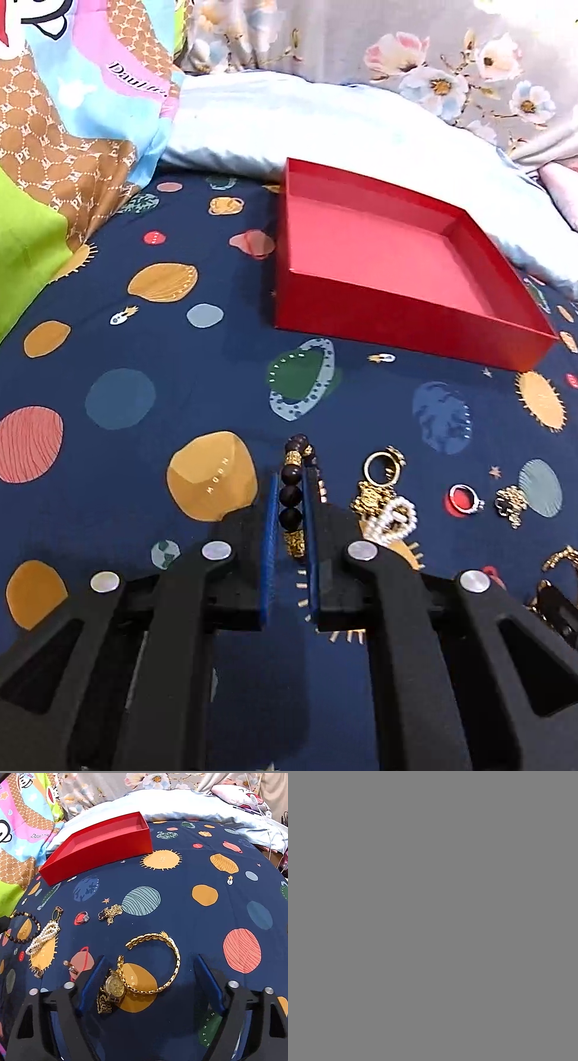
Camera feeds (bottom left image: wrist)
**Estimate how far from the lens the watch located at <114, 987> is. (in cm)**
10.4

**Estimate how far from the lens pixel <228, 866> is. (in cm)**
18.4

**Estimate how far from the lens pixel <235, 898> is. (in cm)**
14.5

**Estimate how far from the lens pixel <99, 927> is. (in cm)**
15.9

